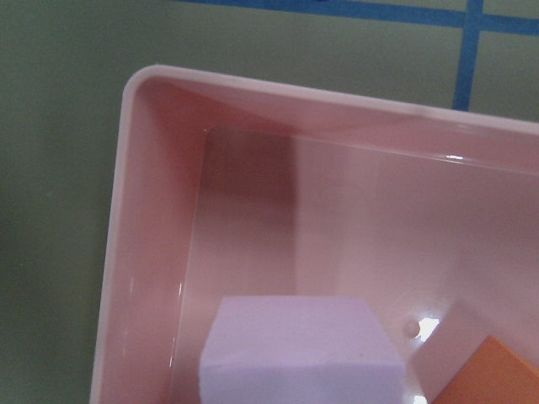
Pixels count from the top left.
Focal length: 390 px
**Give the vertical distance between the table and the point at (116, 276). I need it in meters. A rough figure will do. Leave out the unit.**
0.10

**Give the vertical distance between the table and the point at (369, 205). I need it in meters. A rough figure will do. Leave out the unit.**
0.00

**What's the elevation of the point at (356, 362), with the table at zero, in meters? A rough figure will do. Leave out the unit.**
0.16

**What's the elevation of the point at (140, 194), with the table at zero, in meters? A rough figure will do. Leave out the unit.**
0.09

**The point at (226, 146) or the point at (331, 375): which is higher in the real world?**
point at (331, 375)

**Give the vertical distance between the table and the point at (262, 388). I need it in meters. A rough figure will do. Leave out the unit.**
0.16

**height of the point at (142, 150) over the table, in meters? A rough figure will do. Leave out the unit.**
0.09

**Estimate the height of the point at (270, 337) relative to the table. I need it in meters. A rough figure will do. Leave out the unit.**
0.15

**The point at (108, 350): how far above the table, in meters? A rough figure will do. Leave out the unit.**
0.10

